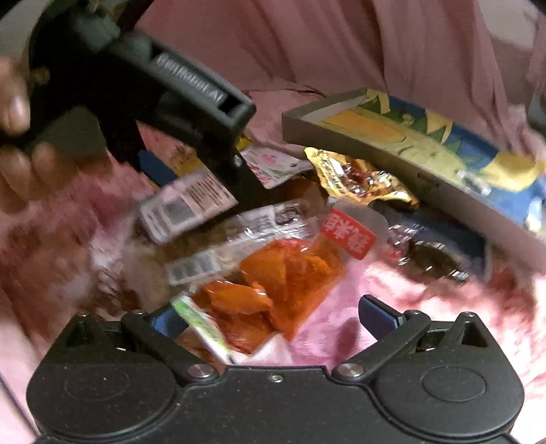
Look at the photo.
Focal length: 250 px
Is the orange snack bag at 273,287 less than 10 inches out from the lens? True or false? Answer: True
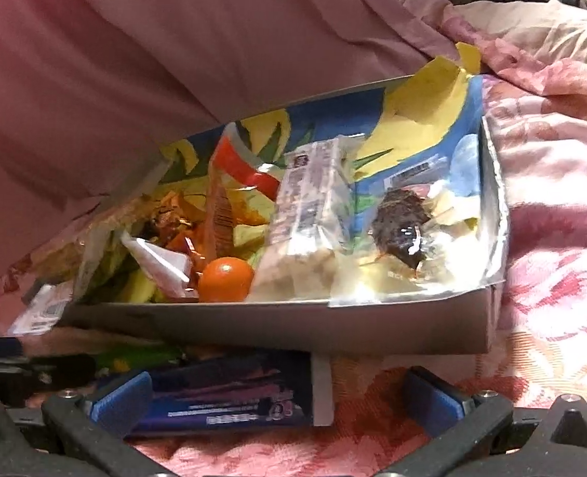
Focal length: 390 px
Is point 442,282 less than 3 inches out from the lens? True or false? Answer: False
